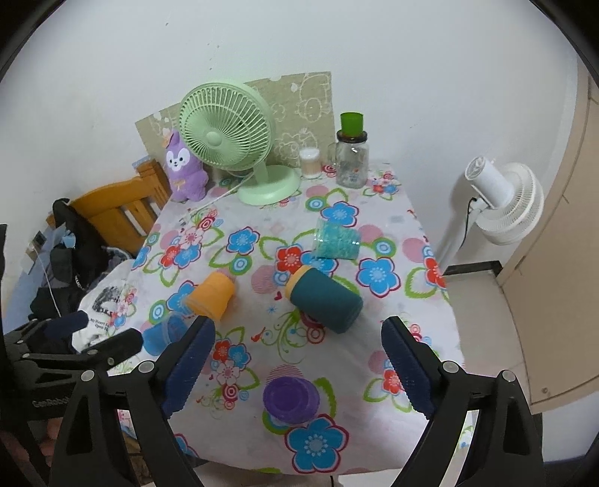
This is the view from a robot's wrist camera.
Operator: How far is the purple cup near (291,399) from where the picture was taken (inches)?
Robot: 8.6
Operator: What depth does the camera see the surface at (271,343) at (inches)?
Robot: 13.5
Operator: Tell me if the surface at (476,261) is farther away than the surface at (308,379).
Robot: Yes.
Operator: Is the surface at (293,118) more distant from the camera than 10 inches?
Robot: Yes.
